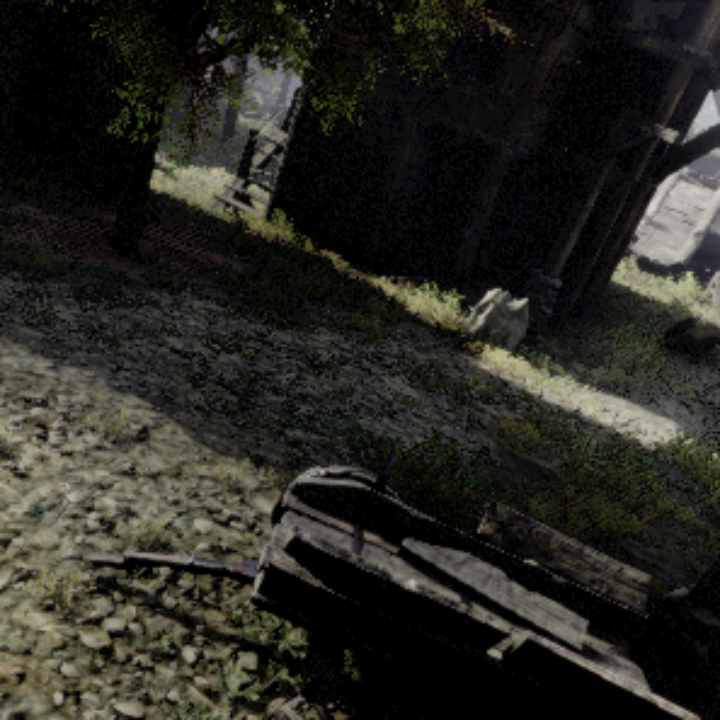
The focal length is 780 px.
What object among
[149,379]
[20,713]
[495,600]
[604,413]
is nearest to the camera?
[20,713]

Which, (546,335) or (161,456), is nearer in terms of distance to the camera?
(161,456)

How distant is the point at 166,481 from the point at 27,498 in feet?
4.80

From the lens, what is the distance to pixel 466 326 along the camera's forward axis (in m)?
16.6

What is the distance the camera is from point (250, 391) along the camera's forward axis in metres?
10.1

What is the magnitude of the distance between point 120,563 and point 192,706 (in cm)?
134

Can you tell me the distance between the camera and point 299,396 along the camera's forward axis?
10.8m

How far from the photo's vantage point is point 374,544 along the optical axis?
586cm

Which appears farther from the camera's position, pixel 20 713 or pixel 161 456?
pixel 161 456

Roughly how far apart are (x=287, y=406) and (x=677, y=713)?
6532 millimetres

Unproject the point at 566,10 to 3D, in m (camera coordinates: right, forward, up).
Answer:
(4.02, 18.09, 6.86)

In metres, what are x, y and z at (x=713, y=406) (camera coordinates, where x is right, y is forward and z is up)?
(8.70, 20.76, -1.38)

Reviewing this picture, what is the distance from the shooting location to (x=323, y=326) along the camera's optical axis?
14406 millimetres

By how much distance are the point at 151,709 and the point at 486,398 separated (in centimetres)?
1026

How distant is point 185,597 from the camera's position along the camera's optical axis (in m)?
5.65

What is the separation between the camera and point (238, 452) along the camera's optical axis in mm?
8463

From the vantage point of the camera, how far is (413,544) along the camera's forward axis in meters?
5.90

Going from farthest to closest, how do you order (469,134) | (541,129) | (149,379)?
(541,129)
(469,134)
(149,379)

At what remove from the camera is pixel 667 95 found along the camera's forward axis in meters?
20.0

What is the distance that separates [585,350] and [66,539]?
17.4 m

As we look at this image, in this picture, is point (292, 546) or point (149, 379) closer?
point (292, 546)

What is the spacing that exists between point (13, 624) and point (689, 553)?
9.17 m

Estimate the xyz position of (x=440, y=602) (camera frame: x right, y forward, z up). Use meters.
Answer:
(0.46, 4.47, -1.44)
